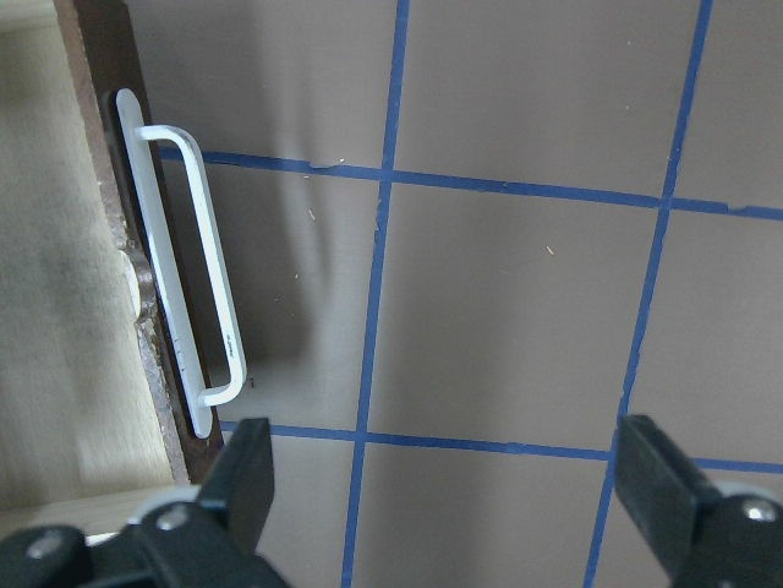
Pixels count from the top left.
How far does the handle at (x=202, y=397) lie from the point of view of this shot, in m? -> Approx. 0.351m
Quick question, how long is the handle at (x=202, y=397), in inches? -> Approx. 6.7in
